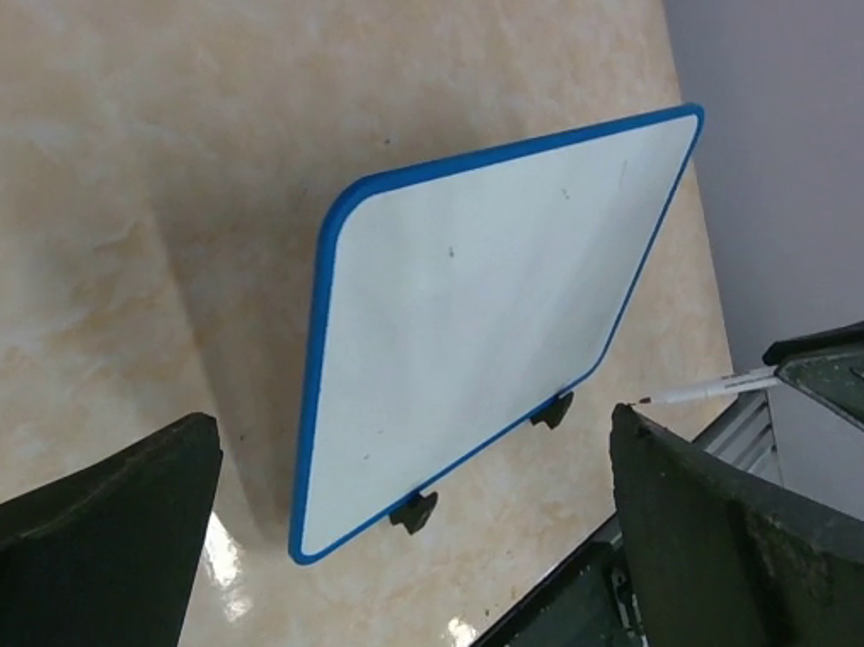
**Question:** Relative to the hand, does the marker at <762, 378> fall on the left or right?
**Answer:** Should be right.

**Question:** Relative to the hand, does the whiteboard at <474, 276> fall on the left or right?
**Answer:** Should be right.

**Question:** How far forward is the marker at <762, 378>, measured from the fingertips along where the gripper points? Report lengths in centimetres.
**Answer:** About 13.6 centimetres along the axis.

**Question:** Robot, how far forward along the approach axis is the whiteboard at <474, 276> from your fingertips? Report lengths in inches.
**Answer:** Roughly 5.5 inches ahead of the tips.

